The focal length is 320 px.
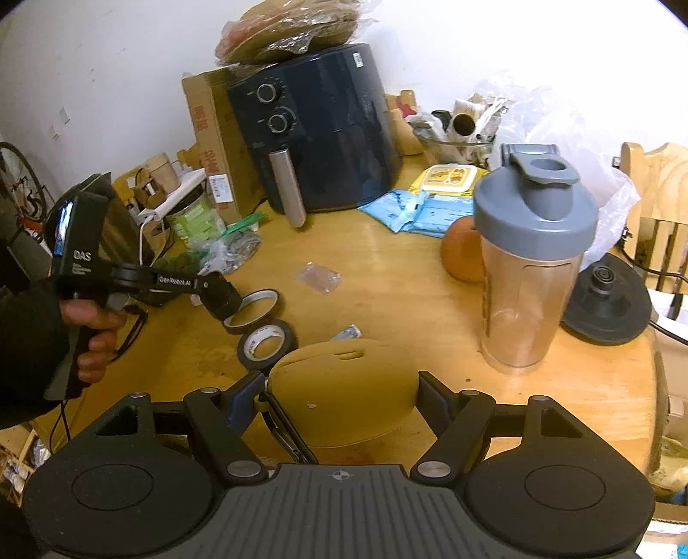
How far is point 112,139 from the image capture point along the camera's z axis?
1.064 metres

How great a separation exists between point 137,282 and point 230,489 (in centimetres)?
24.2

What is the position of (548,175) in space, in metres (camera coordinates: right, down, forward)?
(0.108, -0.057, 0.141)

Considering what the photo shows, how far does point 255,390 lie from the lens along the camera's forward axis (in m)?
0.113

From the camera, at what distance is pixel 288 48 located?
36.9cm

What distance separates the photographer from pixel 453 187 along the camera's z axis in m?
0.479

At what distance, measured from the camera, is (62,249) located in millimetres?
187

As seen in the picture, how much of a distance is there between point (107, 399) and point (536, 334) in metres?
0.571

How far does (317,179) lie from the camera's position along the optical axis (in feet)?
1.764

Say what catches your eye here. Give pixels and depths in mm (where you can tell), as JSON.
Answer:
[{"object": "tan oval case", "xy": [344, 398], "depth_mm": 110}, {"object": "shaker bottle", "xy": [532, 258], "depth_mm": 174}, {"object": "tape roll", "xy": [254, 307]}]

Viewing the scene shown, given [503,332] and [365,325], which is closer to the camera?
[503,332]

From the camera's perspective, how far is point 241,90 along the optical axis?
0.457m

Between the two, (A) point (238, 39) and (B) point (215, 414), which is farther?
(A) point (238, 39)

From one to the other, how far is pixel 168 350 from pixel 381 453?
0.351 metres

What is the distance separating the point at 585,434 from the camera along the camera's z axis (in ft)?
0.191

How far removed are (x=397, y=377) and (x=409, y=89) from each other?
0.772 meters

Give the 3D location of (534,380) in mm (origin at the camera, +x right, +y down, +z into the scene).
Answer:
(183, 94, 260)

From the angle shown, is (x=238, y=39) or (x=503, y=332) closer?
(x=503, y=332)
